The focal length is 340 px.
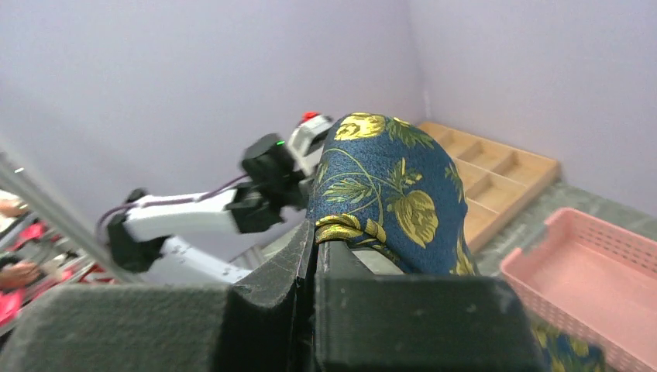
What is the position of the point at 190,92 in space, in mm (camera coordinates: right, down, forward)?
(-329, -209, 762)

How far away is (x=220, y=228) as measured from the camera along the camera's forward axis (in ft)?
1.728

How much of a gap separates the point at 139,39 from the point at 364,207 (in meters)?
0.744

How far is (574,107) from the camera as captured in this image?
2.326 ft

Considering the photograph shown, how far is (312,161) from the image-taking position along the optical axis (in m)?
0.439

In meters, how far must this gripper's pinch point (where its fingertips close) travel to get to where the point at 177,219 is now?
0.448

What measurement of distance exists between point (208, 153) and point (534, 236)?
2.457 ft

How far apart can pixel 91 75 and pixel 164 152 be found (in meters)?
0.206

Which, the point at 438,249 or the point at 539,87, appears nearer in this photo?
the point at 438,249

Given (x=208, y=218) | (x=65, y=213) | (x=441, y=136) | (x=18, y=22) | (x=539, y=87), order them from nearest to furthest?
(x=208, y=218)
(x=18, y=22)
(x=65, y=213)
(x=539, y=87)
(x=441, y=136)

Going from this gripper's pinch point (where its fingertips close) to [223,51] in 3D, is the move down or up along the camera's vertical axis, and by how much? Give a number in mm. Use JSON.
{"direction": "up", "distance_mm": 322}

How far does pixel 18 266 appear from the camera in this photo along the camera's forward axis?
3.756ft

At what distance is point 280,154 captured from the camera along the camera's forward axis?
0.463 m

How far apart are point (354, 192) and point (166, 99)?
741mm

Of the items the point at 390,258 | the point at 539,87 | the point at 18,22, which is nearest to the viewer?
the point at 390,258

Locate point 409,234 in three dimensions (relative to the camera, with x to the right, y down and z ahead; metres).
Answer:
(0.031, 0.021, 0.140)

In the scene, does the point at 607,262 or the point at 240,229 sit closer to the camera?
the point at 240,229

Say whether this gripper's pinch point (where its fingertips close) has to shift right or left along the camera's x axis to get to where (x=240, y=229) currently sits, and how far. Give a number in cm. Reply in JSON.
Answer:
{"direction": "left", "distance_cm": 14.1}

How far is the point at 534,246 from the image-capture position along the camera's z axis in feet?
2.121

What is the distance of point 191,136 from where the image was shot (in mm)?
801

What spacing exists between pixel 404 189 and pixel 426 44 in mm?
959

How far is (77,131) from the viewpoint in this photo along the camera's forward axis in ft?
2.235

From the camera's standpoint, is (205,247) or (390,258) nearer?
(390,258)

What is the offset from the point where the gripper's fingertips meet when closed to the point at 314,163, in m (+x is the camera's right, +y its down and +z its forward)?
(-0.020, -0.047, 0.292)

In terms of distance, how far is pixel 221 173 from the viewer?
87.3 cm

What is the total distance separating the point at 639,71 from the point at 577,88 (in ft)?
0.358

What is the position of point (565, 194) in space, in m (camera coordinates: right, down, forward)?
(0.544, 0.023, 0.783)
